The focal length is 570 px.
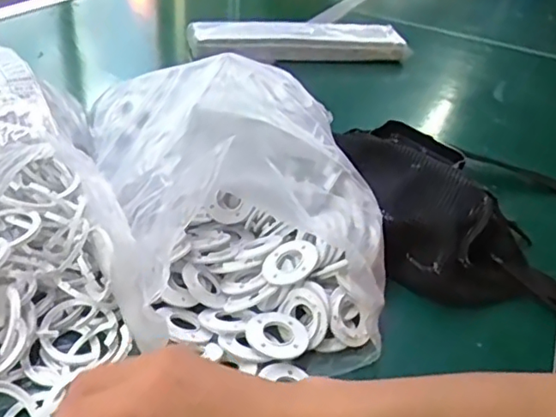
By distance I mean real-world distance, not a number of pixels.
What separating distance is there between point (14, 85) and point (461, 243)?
381mm

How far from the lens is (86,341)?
1.324ft

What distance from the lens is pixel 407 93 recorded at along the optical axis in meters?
0.973

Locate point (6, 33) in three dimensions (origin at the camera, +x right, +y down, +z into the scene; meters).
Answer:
(-0.511, -0.329, 1.071)

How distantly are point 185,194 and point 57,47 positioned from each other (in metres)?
0.851

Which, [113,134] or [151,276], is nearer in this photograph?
[151,276]

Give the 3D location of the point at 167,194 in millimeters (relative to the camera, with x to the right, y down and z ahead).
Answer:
(-80, -10, 410)

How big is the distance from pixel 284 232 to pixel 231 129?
0.099 metres

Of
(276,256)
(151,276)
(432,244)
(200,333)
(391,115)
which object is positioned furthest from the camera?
(391,115)

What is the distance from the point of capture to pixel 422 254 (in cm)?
49.8

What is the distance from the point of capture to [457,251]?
1.592 feet

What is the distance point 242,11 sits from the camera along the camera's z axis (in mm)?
1974

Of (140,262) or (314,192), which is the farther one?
(314,192)

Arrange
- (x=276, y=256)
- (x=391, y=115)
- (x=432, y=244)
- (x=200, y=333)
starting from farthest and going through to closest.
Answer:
(x=391, y=115) → (x=432, y=244) → (x=276, y=256) → (x=200, y=333)

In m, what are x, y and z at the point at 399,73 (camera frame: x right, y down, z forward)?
(0.220, -0.244, 1.028)

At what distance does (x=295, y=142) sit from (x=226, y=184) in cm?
6.7

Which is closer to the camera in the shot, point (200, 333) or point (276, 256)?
point (200, 333)

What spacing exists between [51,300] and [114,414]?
6.45 inches

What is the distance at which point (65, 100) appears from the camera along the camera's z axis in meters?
0.592

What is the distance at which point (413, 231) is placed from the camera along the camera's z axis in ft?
1.669

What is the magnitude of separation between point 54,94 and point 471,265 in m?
0.437

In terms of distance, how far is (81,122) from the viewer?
0.583 m

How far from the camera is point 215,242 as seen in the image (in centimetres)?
46.9
